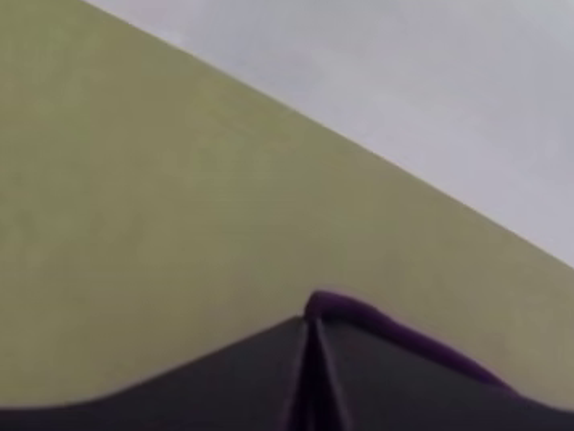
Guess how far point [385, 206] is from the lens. 31.1 cm
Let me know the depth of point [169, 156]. 26.6 cm
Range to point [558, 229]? 50.5 cm
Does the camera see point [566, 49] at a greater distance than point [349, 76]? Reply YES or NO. NO
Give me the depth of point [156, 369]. 21.9 cm
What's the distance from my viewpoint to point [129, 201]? 24.6 cm
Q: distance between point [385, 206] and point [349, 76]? 16.4 cm
